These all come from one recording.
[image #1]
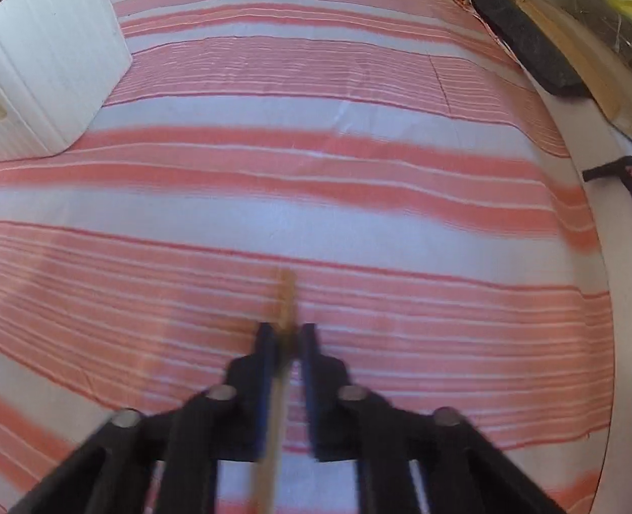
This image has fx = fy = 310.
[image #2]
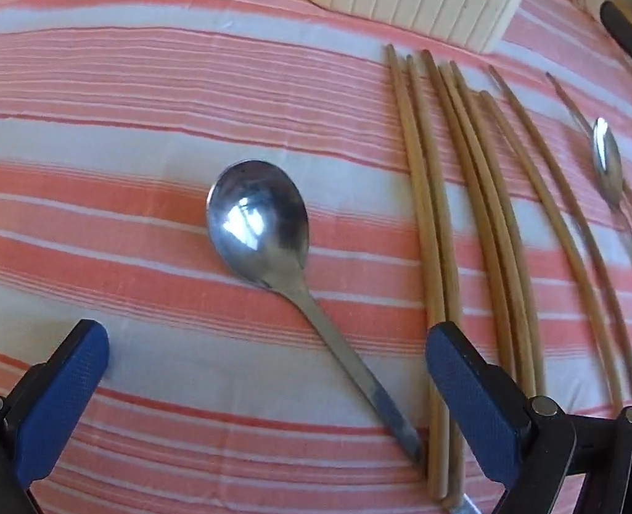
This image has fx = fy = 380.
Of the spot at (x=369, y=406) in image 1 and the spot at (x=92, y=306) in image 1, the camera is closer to the spot at (x=369, y=406) in image 1.
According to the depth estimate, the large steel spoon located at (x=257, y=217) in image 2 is 0.117 metres from the camera.
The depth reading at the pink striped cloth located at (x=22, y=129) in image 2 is 0.131 metres.
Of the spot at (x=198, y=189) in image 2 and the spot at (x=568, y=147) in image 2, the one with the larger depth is the spot at (x=568, y=147) in image 2.
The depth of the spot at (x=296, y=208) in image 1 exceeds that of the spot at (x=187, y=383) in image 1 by 0.033 metres.
